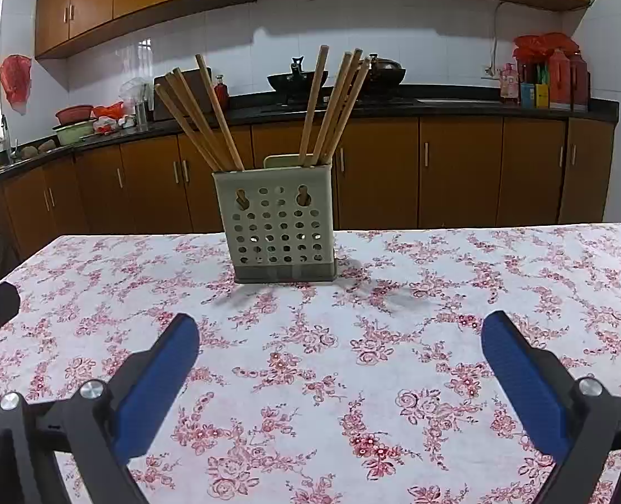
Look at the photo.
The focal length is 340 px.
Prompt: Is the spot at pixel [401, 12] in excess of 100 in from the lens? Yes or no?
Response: no

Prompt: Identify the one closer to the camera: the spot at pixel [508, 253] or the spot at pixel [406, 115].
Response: spot at pixel [508, 253]

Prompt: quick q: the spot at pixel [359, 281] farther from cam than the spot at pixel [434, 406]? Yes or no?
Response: yes

